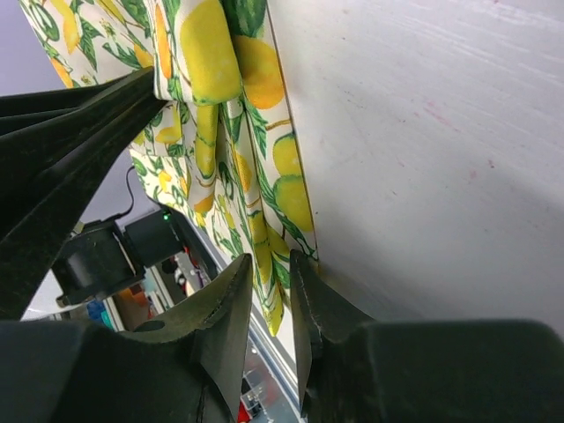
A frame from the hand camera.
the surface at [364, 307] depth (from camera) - 123mm
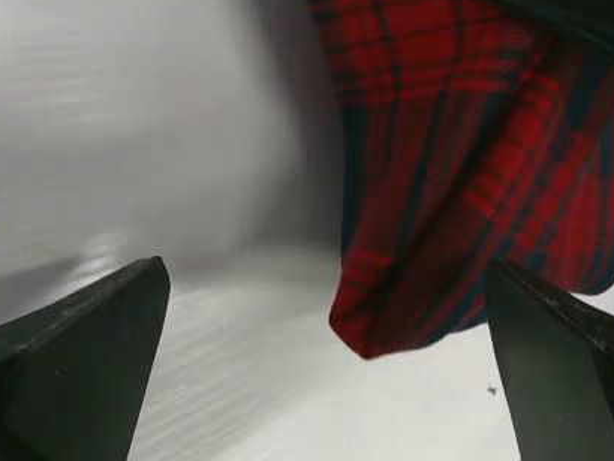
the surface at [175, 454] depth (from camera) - 191mm
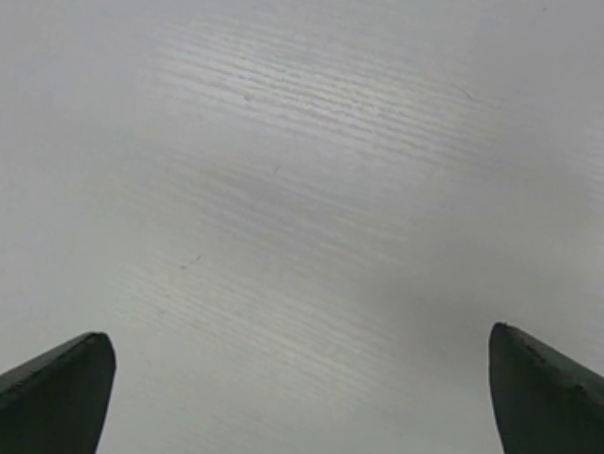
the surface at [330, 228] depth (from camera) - 282mm
